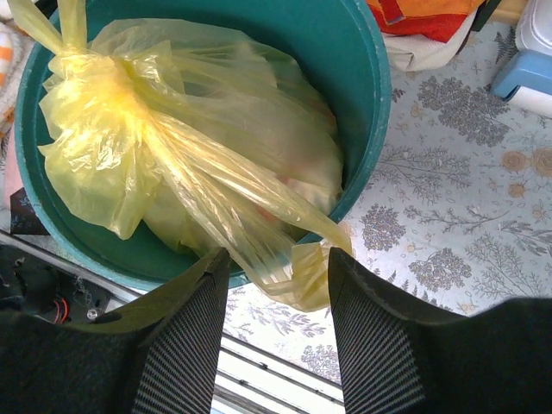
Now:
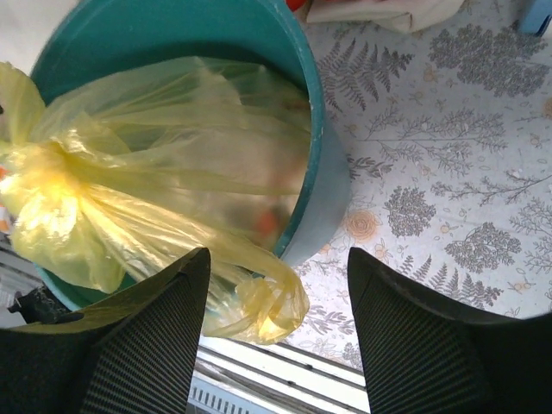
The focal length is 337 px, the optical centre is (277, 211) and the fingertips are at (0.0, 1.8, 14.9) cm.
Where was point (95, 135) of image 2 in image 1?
[167, 68]
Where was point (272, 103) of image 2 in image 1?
[300, 96]
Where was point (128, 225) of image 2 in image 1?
[191, 161]
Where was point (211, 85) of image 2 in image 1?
[254, 62]
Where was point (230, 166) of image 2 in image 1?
[274, 138]
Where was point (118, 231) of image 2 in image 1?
[179, 165]
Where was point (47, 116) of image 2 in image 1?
[110, 33]
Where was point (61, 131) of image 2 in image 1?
[136, 53]
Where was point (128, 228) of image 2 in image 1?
[191, 164]
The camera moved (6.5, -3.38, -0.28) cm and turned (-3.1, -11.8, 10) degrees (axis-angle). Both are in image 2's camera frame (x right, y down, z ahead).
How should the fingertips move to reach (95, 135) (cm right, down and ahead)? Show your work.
Match in image 1: (167, 68)
Lens distortion: small
With the camera's turn undone = (167, 68) rotated by (3.1, 11.8, -10) degrees = (214, 69)
Shift in x = 214 - 95 = 119 px
Pixels from centre = 214 - 277 = -63 px
Depth = (focal length · move right - pixels from centre · move ahead) / shift = (337 · 6.5 - (-63) · (-0.28)) / 119 = (2190.5 - 17.64) / 119 = 2172.86 / 119 = 18.3 cm
Right of the camera ≈ -10.1 cm
Down from the camera ≈ -4.2 cm
From the fingertips = (right, down, depth) - fingertips = (-10.1, -4.2, 18.3) - (0.0, 1.8, 14.9) = (-10.1, -6.0, 3.4) cm
Between the fingers? no
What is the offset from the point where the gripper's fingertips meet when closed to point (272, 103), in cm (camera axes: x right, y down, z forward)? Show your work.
Match in image 1: (300, 96)
Lens distortion: small
With the camera's turn undone = (300, 96) rotated by (3.1, 11.8, -10) degrees = (349, 63)
Shift in x = 349 - 272 = 77 px
Pixels from centre = 349 - 277 = 72 px
Depth = (focal length · move right - pixels from centre · move ahead) / shift = (337 · 6.5 - 72 · (-0.28)) / 77 = (2190.5 - (-20.16)) / 77 = 2210.66 / 77 = 28.7 cm
Right of the camera = (x - centre x) · depth / focal length = (272 - 277) · 28.7 / 337 = -0.4 cm
Down from the camera = (y - centre y) · depth / focal length = (103 - 211) · 28.7 / 337 = -9.2 cm
From the fingertips = (right, down, depth) - fingertips = (-0.4, -9.2, 28.7) - (0.0, 1.8, 14.9) = (-0.4, -11.0, 13.8) cm
Between the fingers? no
